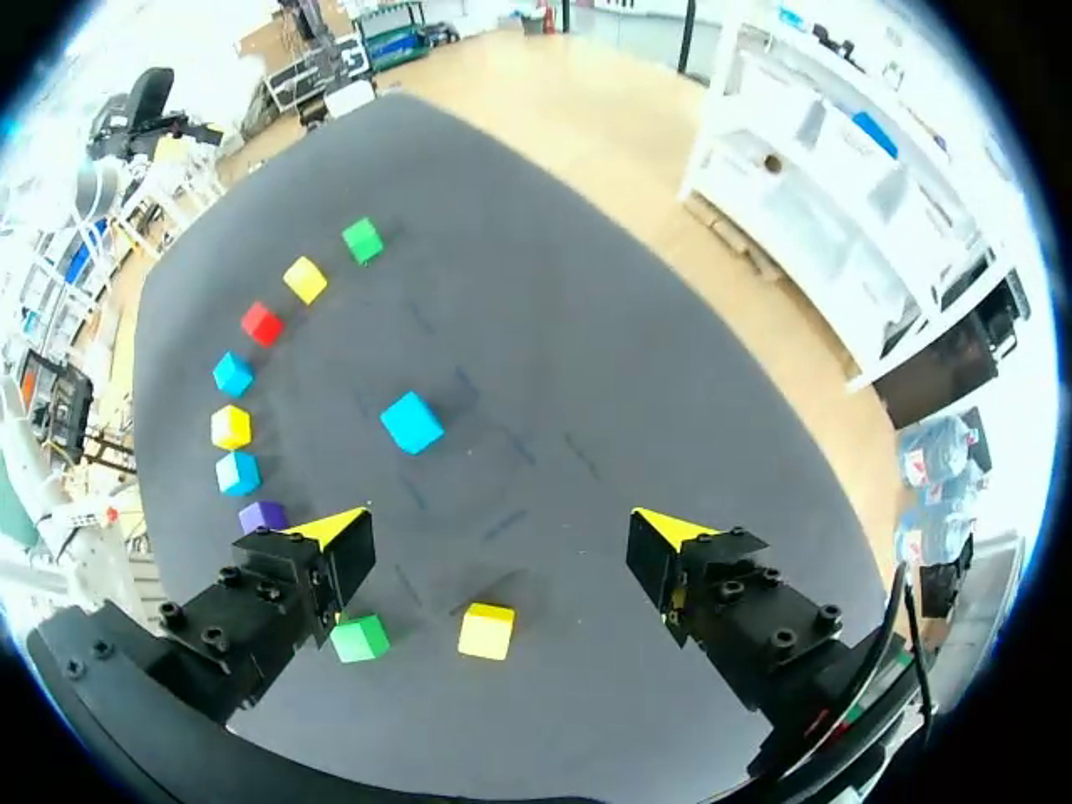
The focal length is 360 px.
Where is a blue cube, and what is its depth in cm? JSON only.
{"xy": [411, 422], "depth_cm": 23.9}
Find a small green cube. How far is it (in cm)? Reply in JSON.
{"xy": [359, 640], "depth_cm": 18.4}
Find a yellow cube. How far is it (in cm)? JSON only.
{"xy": [486, 623], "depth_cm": 18.7}
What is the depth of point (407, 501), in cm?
24.9
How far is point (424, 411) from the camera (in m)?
0.242
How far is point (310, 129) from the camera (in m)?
1.728
